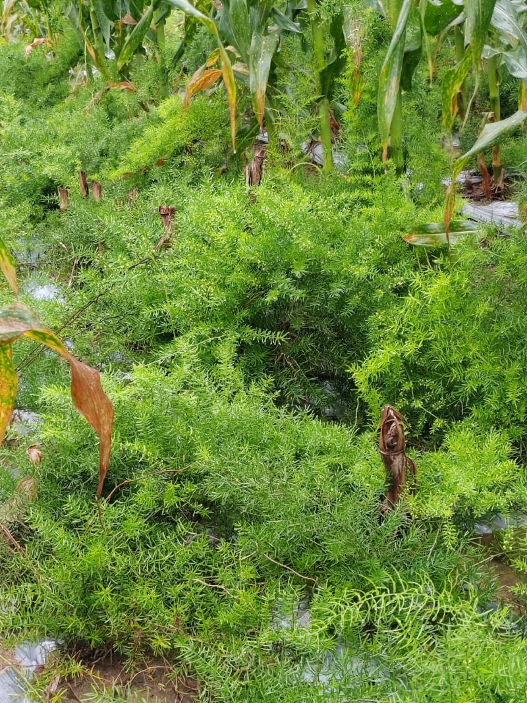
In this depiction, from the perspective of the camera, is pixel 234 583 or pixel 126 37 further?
pixel 126 37

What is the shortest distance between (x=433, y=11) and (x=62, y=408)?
162 centimetres

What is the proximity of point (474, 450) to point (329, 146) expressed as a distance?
157cm

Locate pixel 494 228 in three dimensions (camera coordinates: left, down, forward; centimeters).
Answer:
(-75, -40, 206)

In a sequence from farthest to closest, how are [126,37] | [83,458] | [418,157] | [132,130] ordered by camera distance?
[126,37] > [132,130] > [418,157] > [83,458]

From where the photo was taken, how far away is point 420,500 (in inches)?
48.1

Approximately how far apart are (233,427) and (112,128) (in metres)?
2.56

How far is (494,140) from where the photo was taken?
1661mm

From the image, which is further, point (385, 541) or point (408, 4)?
point (408, 4)

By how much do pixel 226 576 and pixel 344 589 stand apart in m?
0.22

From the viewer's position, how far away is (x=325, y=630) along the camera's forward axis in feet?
3.46

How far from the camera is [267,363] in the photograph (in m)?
1.74

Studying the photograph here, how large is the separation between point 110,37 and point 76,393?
12.4 ft

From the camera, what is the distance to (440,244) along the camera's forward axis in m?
1.84

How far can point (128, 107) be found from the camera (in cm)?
361

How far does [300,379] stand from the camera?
1725mm

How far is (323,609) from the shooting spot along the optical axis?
1045 millimetres

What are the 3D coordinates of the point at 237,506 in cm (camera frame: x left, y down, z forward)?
(5, 31, 127)

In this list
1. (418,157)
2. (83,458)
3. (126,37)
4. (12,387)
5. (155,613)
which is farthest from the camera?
(126,37)

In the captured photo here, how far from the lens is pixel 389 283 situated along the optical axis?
1.68 metres

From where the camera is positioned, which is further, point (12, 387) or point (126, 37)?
point (126, 37)

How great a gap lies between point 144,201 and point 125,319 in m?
0.79

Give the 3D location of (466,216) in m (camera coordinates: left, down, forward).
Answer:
(-0.70, -0.46, 2.16)
